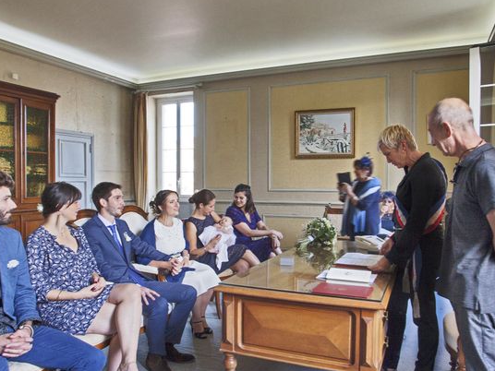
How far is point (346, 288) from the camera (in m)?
1.842
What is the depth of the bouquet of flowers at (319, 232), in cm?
308.4
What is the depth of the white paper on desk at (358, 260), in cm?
249.6
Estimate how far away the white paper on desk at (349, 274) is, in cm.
205.5
